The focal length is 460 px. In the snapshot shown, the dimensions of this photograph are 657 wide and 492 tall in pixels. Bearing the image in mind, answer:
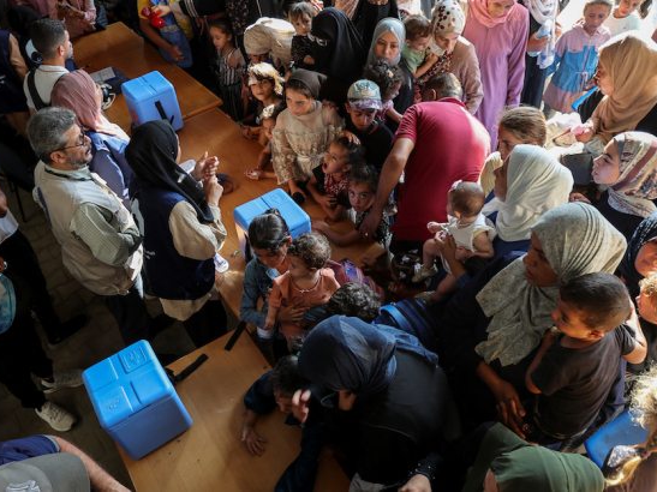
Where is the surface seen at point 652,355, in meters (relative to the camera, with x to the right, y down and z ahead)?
(1.45, 0.50, 2.12)

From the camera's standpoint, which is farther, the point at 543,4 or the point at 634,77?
the point at 543,4

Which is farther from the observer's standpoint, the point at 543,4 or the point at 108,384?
the point at 543,4

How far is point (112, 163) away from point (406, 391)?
2.44m

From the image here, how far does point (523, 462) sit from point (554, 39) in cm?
366

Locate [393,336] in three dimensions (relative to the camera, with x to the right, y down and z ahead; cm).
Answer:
(25, 36, 180)

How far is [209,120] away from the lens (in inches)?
155

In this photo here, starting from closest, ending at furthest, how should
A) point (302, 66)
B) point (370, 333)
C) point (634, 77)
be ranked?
point (370, 333)
point (634, 77)
point (302, 66)

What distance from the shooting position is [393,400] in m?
1.68

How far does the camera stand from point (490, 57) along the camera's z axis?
3.62 meters

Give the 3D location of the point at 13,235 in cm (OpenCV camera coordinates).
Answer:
(-223, -7, 312)

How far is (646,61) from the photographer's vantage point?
105 inches

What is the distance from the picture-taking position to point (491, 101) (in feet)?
12.5

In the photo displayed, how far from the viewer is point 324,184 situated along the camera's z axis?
10.2 feet

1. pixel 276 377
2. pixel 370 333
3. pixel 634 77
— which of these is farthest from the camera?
pixel 634 77

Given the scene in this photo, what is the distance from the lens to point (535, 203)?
2094 millimetres

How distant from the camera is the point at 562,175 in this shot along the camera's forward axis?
2.13m

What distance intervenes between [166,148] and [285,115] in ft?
3.12

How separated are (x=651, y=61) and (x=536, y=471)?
2434 millimetres

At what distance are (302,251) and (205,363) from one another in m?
0.85

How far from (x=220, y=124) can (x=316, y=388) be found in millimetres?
2763

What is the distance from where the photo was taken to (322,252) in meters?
2.15

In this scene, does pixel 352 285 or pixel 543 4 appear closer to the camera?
pixel 352 285
